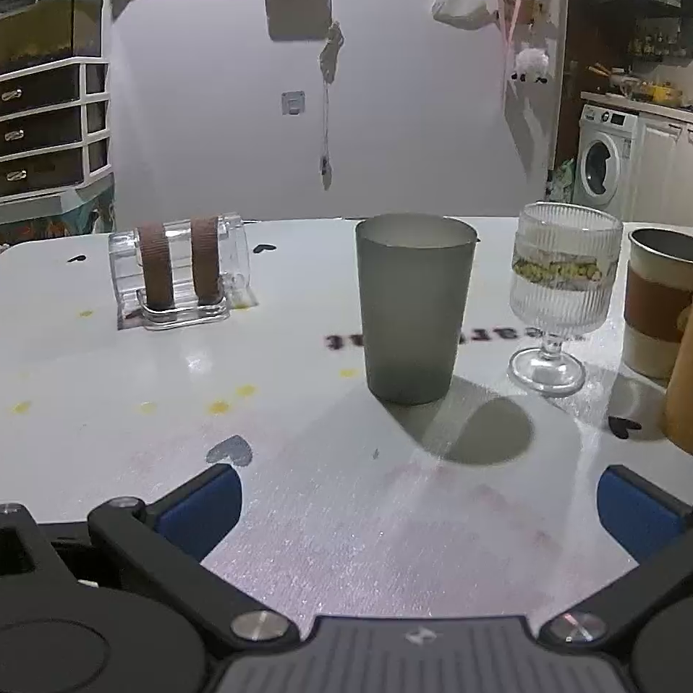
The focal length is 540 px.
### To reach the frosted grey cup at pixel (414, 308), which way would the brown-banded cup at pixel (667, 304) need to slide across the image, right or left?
left

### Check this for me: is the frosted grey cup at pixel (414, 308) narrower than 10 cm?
yes

